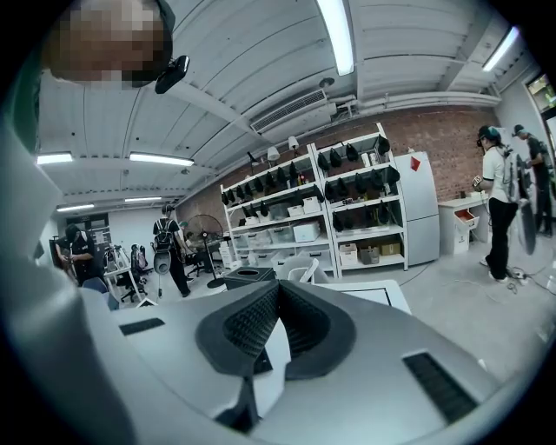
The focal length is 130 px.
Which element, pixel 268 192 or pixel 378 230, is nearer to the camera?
pixel 378 230

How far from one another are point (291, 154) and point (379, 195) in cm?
190.2

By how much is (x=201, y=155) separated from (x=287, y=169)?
2381mm

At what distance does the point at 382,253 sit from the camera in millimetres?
1679

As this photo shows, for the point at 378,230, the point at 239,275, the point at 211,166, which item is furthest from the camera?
the point at 211,166

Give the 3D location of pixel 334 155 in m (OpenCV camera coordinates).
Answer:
(0.724, -0.848, 1.603)

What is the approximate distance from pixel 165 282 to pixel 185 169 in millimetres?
3528

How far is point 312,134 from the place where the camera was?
239.5 centimetres

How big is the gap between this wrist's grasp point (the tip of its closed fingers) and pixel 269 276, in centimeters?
47.5

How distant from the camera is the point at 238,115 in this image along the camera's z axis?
187.8cm

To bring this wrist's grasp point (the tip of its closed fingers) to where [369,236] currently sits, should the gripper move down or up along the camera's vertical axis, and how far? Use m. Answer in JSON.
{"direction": "down", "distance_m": 0.204}

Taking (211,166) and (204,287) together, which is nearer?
(204,287)

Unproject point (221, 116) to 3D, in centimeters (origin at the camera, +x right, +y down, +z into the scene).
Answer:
(-91.1, -157.0, 162.1)

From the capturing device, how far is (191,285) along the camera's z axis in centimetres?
272.1

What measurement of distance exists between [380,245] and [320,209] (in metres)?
1.131

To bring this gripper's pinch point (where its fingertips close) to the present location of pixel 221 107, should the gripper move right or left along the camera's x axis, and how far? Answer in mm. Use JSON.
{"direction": "left", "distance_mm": 879}

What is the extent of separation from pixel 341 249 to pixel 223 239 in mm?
3081

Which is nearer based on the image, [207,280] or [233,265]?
[233,265]

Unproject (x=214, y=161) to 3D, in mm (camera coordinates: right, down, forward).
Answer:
(-1910, -1641, 3391)

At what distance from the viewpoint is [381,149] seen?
4.307ft

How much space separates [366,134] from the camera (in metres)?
1.931

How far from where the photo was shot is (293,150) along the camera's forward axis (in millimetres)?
2651

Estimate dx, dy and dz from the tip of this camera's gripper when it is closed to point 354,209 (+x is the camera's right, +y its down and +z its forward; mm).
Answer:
(1055, -181, 1618)

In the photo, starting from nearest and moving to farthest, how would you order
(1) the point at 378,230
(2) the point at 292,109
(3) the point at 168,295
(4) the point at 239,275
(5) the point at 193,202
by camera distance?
(4) the point at 239,275 → (1) the point at 378,230 → (2) the point at 292,109 → (3) the point at 168,295 → (5) the point at 193,202

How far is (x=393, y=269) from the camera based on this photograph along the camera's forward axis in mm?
1553

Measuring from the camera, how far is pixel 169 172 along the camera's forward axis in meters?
3.085

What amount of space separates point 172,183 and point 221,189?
2.842 m
